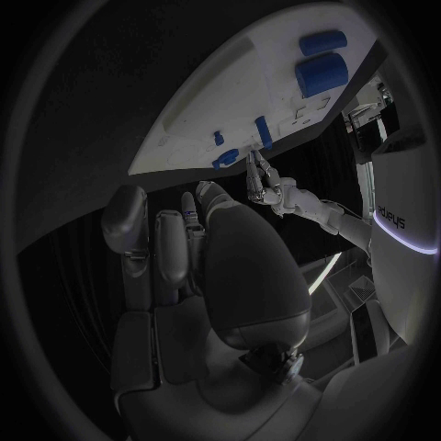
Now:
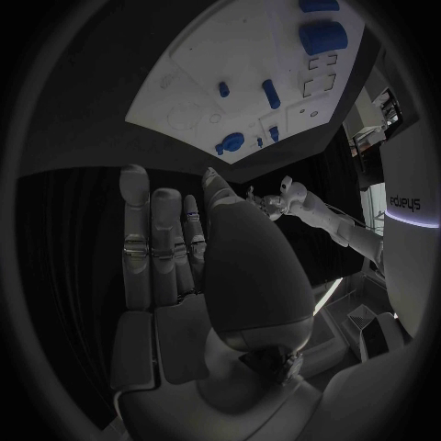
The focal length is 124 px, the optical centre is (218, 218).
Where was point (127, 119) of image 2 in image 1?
[130, 173]
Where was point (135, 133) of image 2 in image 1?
[138, 177]
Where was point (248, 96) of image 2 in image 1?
[241, 130]
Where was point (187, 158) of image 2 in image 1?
[186, 175]
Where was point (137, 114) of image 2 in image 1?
[138, 167]
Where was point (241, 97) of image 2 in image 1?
[234, 133]
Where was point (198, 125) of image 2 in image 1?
[195, 156]
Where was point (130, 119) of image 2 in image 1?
[133, 172]
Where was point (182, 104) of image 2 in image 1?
[179, 149]
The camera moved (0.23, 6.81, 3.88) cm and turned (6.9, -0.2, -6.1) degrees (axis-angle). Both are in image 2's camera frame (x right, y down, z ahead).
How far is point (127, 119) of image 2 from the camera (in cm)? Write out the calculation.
Match in image 1: (130, 173)
Lens distortion: too large to triangulate
Estimated depth ≈ 13.6 cm
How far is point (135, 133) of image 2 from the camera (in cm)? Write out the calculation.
Match in image 1: (138, 177)
Lens distortion: too large to triangulate
Estimated depth ≈ 17.6 cm
